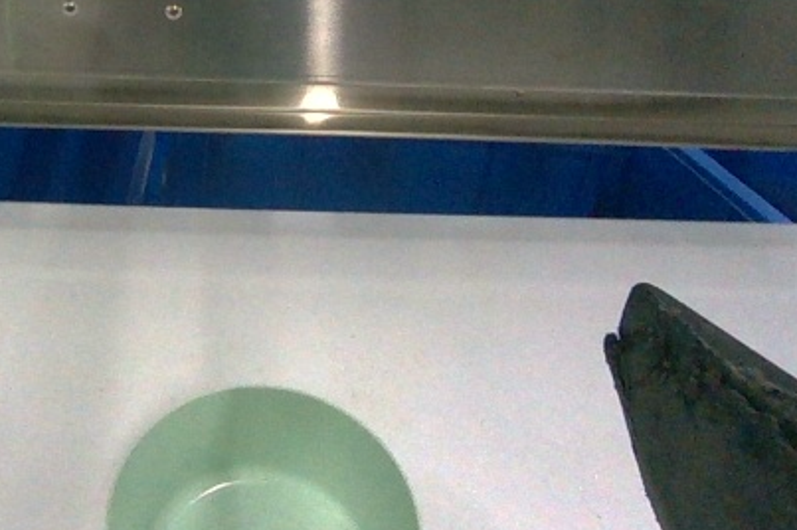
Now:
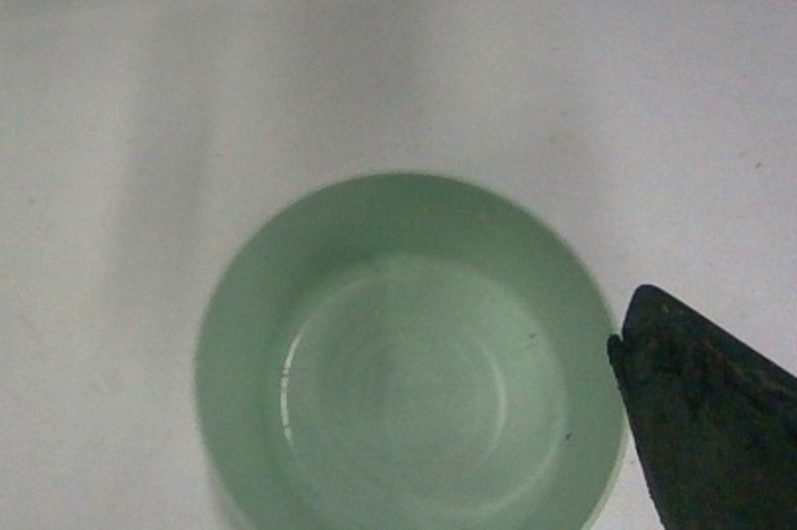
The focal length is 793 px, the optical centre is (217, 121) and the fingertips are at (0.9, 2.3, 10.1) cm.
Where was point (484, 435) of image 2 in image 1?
out of view
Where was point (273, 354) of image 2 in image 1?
out of view
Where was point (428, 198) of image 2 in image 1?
[284, 413]
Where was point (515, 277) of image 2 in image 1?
[339, 486]
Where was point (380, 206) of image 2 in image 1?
[246, 418]
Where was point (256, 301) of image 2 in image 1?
[147, 485]
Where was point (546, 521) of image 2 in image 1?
out of view
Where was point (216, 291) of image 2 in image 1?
[124, 462]
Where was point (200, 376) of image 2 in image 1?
[109, 528]
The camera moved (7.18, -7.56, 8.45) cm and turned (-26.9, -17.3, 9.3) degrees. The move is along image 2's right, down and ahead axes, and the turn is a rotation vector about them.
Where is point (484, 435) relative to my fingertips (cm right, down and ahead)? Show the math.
Match in image 1: out of view, so can't triangulate
Estimated depth ≈ 23.8 cm
Right of the camera = (x - centre x) × depth / focal length = (484 - 217) × 23.8 / 793 = 8.0 cm
Down from the camera = (y - centre y) × depth / focal length = (435 - 121) × 23.8 / 793 = 9.4 cm
Offset = (right, down, depth) - fingertips = (8.0, 9.4, 23.8) - (0.9, 2.3, 10.1) = (7.1, 7.1, 13.7) cm
Between the fingers? no
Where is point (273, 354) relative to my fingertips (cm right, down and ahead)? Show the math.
Match in image 1: out of view, so can't triangulate
Estimated depth ≈ 26.5 cm
Right of the camera = (x - centre x) × depth / focal length = (273 - 217) × 26.5 / 793 = 1.9 cm
Down from the camera = (y - centre y) × depth / focal length = (354 - 121) × 26.5 / 793 = 7.8 cm
Offset = (right, down, depth) - fingertips = (1.9, 7.8, 26.5) - (0.9, 2.3, 10.1) = (1.0, 5.5, 16.4) cm
Between the fingers? no
